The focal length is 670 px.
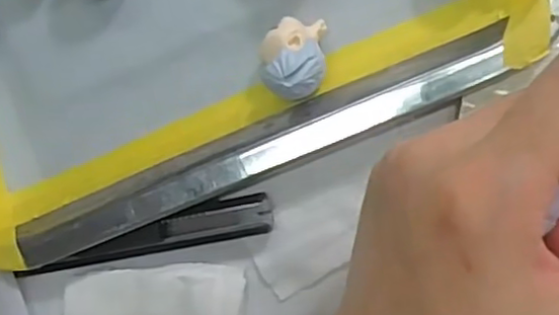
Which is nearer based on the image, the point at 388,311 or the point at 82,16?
the point at 388,311

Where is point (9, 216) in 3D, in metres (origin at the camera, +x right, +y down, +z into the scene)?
(-0.107, 0.023, 0.273)

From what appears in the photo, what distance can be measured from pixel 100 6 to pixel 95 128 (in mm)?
47

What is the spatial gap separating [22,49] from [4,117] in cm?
2.9

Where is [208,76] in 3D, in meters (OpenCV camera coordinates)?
(-0.027, -0.031, 0.255)

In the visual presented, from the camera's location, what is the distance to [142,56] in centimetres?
25.8

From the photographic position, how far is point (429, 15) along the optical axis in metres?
0.238

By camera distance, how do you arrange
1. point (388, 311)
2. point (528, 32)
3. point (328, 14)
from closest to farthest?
1. point (388, 311)
2. point (528, 32)
3. point (328, 14)

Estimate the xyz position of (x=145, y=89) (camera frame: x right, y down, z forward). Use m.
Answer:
(-0.051, -0.026, 0.259)

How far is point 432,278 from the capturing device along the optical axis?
0.495ft

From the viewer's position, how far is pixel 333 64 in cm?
24.3

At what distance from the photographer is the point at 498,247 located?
140 millimetres

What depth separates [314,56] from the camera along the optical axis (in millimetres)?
228

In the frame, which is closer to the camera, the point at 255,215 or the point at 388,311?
the point at 388,311

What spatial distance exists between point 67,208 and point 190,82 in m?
0.068

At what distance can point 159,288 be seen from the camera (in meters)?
0.261

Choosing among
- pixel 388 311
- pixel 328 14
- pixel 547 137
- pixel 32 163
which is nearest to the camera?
pixel 547 137

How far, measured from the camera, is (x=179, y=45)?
0.839ft

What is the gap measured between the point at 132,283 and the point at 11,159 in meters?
0.071

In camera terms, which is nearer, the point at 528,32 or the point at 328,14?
the point at 528,32

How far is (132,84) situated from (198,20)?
3.6 centimetres

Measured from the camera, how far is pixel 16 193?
0.275 metres
